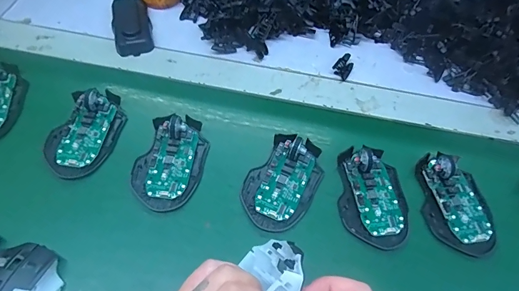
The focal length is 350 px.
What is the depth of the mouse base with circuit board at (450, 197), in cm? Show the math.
Opposite edges: (424, 155), (479, 257)
Real size ≈ 12.7 cm
Apparent size = √((479 − 424)² + (257 − 155)²) = 116 px
Depth = focal length × real size ÷ apparent size = 350 × 12.7 ÷ 116 = 38.3 cm
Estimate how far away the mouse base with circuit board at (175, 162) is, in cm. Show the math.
Opposite edges: (191, 117), (150, 209)
Real size ≈ 11.5 cm
Apparent size = √((191 − 150)² + (209 − 117)²) = 101 px
Depth = focal length × real size ÷ apparent size = 350 × 11.5 ÷ 101 = 39.9 cm
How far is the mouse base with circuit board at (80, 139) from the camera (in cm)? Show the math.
Opposite edges: (110, 91), (60, 178)
Real size ≈ 11.8 cm
Apparent size = √((110 − 60)² + (178 − 91)²) = 100 px
Depth = focal length × real size ÷ apparent size = 350 × 11.8 ÷ 100 = 41.3 cm
